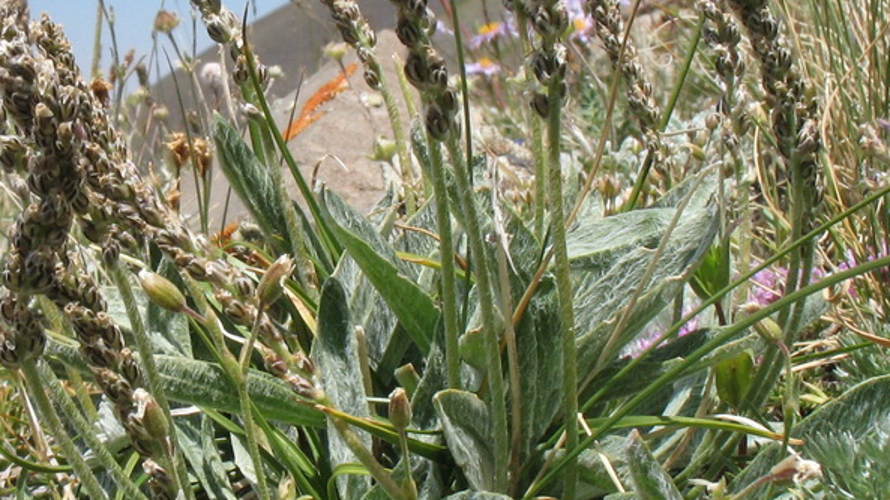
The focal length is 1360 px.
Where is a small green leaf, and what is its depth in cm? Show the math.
Pixel: (383, 271)
Edges: (324, 189), (432, 340)
Size in the image = √((432 − 324)² + (340 − 189)²) = 186 px
Real size ≈ 3.3 cm
Depth = focal length × real size ÷ size in the image = 1360 × 3.3 ÷ 186 = 24.1 cm
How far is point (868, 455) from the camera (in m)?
0.20
